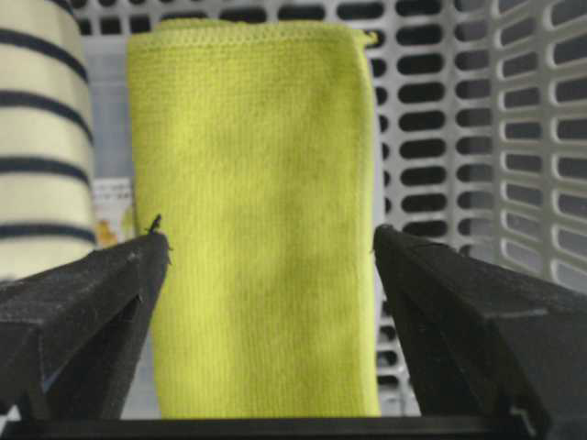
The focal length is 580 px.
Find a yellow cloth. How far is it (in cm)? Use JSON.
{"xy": [257, 212], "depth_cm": 21.0}
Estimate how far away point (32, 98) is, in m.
0.188
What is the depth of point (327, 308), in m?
0.211
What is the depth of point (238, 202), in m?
0.208
